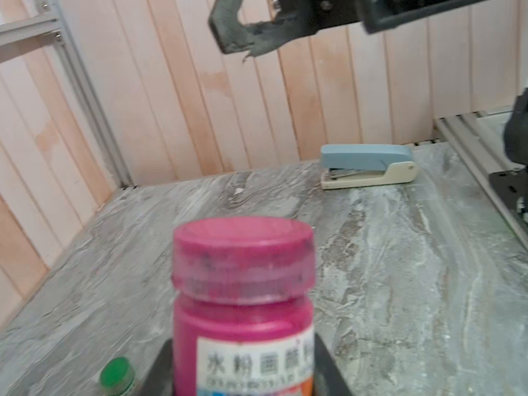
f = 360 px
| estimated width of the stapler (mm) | 63 |
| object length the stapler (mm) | 139 |
